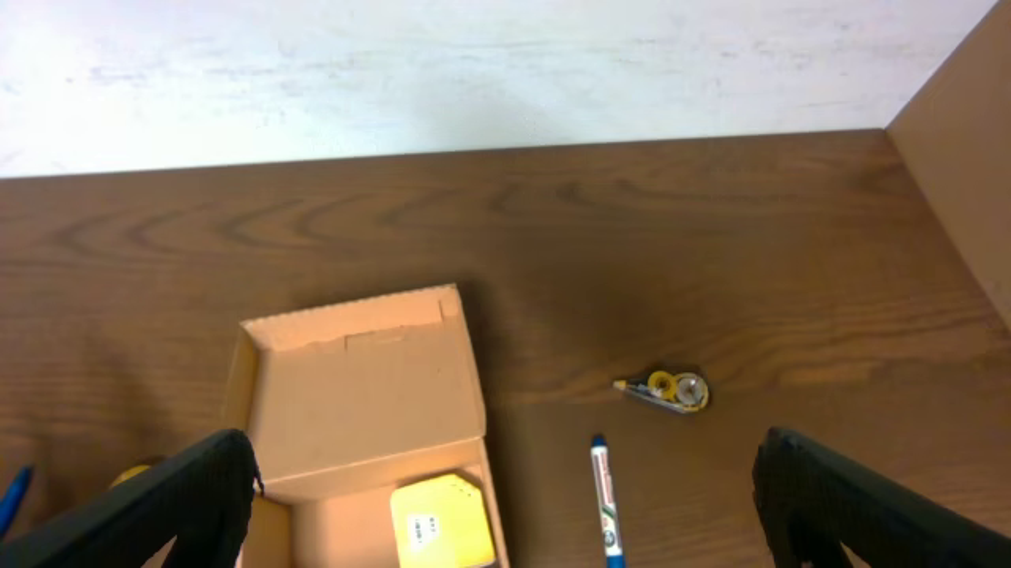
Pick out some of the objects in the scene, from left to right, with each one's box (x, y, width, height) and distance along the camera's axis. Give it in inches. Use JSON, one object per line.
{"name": "cardboard box", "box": [224, 286, 285, 282], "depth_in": 17.1}
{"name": "yellow sticky note pad", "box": [390, 473, 106, 95], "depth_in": 17.5}
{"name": "blue pen", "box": [591, 435, 35, 133], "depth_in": 19.2}
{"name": "small metal tool", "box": [613, 369, 98, 44], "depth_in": 20.3}
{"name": "cardboard box", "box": [888, 0, 123, 327], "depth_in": 24.1}

